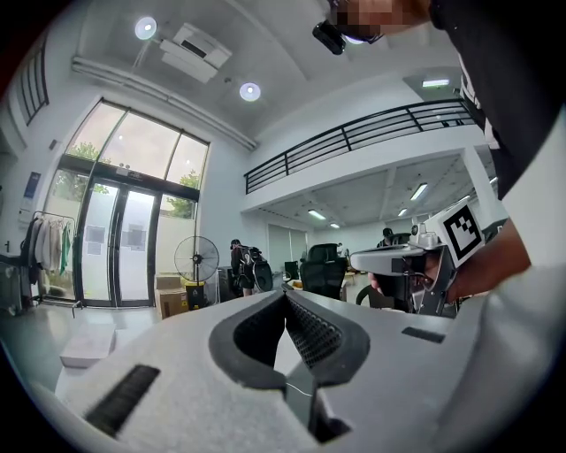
point column 348, row 285 distance from viewpoint: 4.22 metres.
3D distance between point column 348, row 285 and point column 272, row 264: 2.90 metres.
point column 258, row 103 depth (from camera): 3.41 metres.
point column 277, row 122 camera distance: 3.97 metres.
point column 331, row 249 depth estimate: 1.20 metres.
point column 174, row 158 z-depth: 2.73 metres.
direct distance point column 331, row 249–point column 258, row 103: 4.92 metres.
sensor-to-point column 272, row 264 distance: 4.99 metres.
